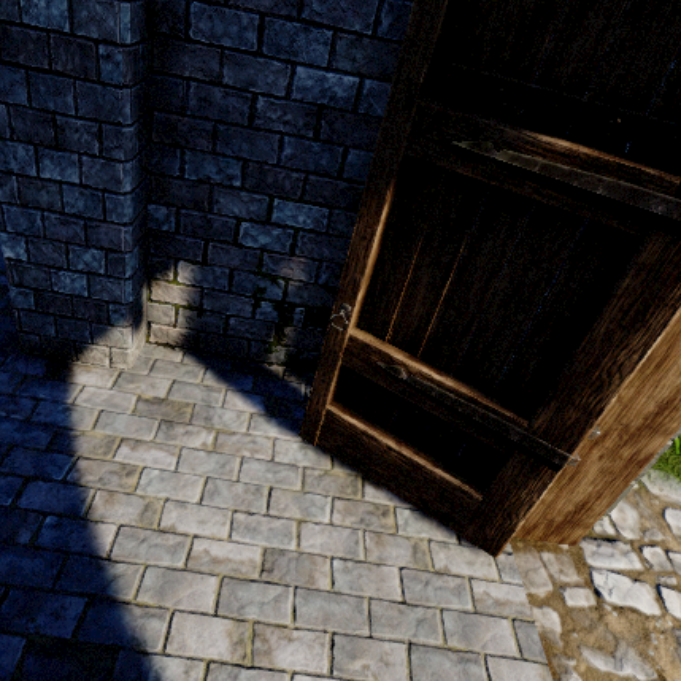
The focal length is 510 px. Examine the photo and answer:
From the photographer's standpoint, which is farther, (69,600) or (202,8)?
(202,8)

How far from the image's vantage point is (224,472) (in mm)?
3020

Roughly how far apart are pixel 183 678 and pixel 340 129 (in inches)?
109

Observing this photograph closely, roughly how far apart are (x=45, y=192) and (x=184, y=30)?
116 cm

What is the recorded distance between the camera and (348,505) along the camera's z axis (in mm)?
3063

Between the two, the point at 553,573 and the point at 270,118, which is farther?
the point at 553,573

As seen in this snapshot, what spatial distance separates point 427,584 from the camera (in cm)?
280

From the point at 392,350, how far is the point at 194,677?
174cm

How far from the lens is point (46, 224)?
110 inches

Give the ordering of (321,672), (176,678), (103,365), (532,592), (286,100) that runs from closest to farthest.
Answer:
(176,678) → (321,672) → (286,100) → (532,592) → (103,365)

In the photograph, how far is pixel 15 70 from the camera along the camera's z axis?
2290 millimetres

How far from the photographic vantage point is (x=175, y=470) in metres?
2.94

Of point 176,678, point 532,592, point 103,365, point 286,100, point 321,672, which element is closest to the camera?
point 176,678

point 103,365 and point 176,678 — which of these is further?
point 103,365

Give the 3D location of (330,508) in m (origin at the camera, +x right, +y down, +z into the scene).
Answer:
(-0.07, 0.97, 3.01)

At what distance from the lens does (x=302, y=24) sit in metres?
2.49

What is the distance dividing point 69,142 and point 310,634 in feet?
8.98

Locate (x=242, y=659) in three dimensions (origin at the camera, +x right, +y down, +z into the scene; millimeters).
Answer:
(-449, 1406, 2292)

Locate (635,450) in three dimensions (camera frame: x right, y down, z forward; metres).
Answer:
(1.48, 0.54, 2.76)

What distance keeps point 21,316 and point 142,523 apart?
5.33ft

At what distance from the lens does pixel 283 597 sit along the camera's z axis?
100 inches

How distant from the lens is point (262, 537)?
2.76 m

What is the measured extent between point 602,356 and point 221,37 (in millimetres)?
2364
